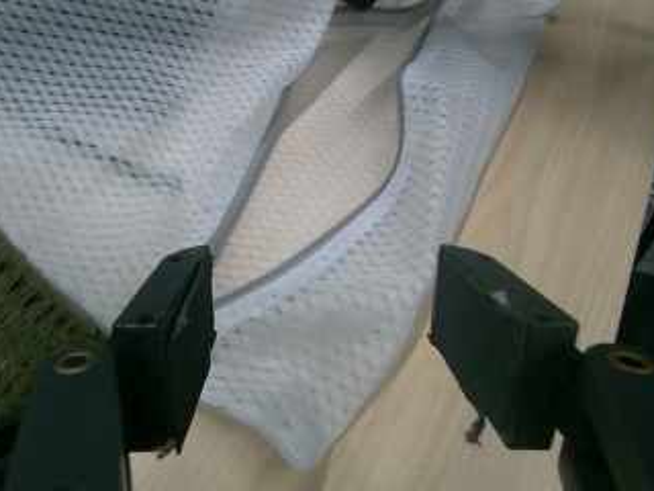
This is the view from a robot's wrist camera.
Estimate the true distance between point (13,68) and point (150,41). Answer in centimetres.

Around 7.8 cm, point to point.

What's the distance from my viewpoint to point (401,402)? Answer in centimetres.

About 17.6 cm.

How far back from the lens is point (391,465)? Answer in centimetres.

Its depth is about 16.3 cm.

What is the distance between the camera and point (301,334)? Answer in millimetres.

Estimated at 179 mm.

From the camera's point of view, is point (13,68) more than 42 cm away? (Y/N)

N

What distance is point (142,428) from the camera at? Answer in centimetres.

Estimated at 7.0 cm.

